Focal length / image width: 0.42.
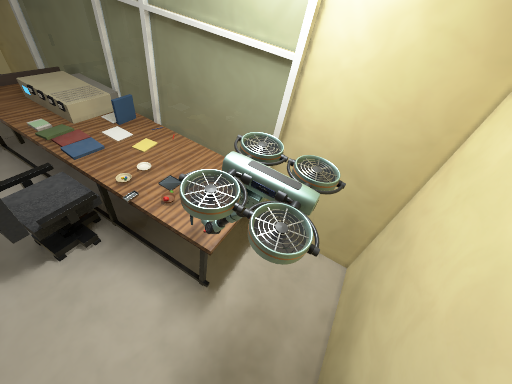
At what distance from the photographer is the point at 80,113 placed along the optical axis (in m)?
2.605

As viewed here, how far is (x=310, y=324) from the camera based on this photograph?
222.9 cm

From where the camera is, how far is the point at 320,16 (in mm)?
1570

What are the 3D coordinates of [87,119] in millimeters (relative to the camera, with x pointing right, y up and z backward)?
(-2006, 863, -2703)

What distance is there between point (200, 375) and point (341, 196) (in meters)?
1.969

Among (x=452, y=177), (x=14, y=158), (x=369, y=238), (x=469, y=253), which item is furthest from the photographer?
(x=14, y=158)

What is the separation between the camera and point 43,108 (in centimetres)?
270.3

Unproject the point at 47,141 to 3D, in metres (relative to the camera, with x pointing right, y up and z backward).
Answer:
(-2.118, 0.513, -2.306)

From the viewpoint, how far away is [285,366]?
1946 millimetres

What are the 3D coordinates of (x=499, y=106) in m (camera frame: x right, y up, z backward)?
(1.473, 0.517, -1.373)

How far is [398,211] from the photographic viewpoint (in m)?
2.062

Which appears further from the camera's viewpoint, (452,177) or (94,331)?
(94,331)

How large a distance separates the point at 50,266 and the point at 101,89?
7.123 ft

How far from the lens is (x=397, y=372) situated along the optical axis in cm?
107.7

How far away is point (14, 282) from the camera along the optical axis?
202.5 centimetres

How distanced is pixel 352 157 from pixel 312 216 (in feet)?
2.803

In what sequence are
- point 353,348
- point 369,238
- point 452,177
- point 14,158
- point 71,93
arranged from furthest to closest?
point 14,158, point 71,93, point 369,238, point 353,348, point 452,177

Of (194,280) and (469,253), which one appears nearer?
(469,253)

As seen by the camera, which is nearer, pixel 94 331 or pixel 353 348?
pixel 353 348

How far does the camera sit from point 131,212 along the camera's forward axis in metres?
2.782

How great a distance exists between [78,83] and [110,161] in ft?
4.703

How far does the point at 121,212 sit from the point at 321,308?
2.538 m

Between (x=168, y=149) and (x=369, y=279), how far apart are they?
2.404 metres
